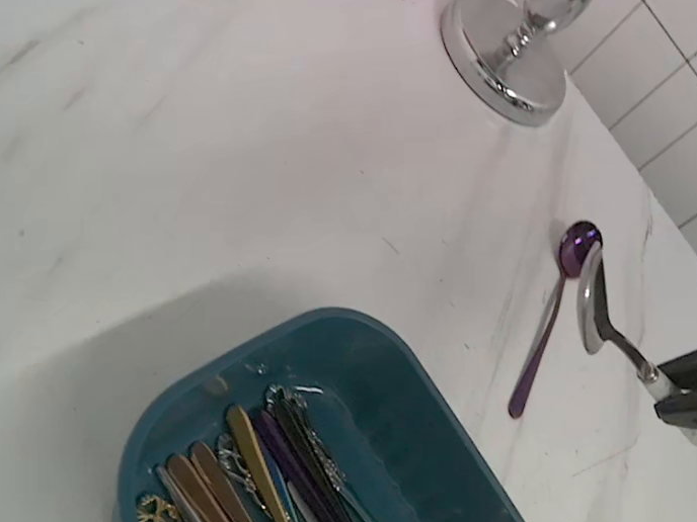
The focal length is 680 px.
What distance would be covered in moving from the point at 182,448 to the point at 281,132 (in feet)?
0.729

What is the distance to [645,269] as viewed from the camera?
25.67 inches

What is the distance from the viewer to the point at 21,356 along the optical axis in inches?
13.33

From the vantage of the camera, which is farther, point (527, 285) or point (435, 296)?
point (527, 285)

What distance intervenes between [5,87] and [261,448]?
9.06 inches

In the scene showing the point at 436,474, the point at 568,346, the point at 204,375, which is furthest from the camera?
the point at 568,346

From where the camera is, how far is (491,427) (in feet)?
1.504

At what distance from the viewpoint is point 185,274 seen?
0.399 m

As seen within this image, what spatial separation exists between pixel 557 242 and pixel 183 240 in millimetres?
339

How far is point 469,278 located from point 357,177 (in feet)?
0.365

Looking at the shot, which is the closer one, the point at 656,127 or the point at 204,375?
the point at 204,375

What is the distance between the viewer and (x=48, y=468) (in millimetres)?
322

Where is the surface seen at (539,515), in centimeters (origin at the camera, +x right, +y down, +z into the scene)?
(13.1, 16.0, 44.5)

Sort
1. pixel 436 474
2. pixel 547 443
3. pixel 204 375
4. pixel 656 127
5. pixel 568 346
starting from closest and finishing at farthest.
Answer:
1. pixel 204 375
2. pixel 436 474
3. pixel 547 443
4. pixel 568 346
5. pixel 656 127

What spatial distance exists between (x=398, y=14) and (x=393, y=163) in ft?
0.557

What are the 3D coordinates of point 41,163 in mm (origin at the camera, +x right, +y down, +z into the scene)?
(-159, -48, 387)

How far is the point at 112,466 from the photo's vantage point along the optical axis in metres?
0.335

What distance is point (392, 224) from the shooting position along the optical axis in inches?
19.65

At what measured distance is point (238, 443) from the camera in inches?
13.96

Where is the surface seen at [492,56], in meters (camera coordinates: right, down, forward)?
(0.141, -0.181, 0.632)

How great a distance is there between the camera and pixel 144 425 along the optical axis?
0.942 feet

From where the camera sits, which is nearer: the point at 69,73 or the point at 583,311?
the point at 69,73

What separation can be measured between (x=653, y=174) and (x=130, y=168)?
1.922 ft
